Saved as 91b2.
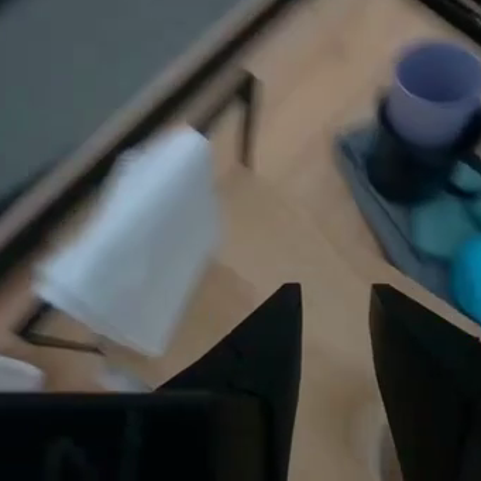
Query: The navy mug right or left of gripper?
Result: Right.
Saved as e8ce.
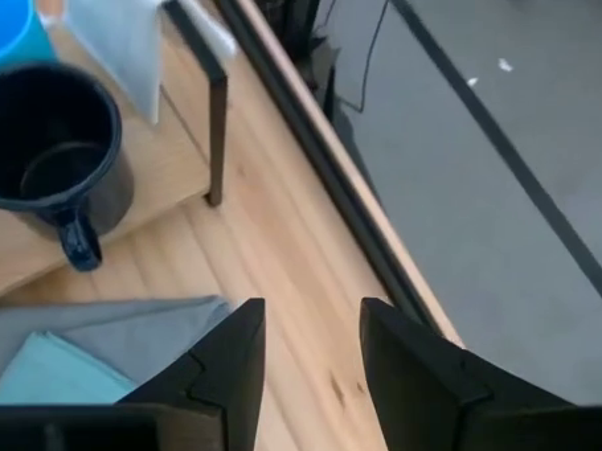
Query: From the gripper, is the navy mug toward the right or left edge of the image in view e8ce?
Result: Left.
